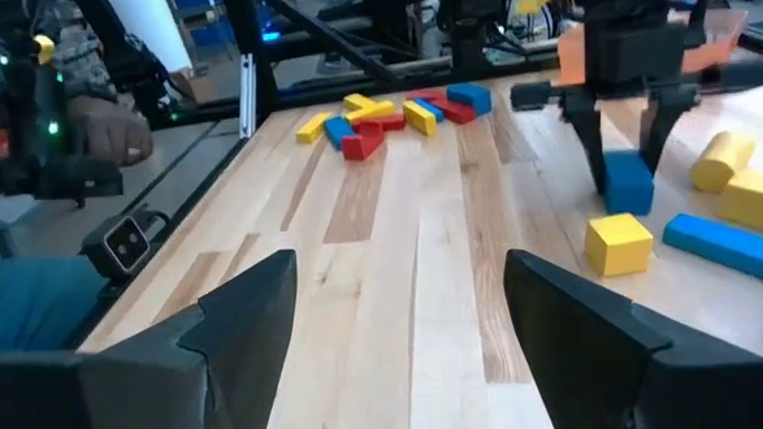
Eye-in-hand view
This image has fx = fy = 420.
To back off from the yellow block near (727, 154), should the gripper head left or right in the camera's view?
left

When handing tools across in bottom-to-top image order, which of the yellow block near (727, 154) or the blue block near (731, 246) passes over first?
the blue block

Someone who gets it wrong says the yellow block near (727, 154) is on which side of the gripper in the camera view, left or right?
left

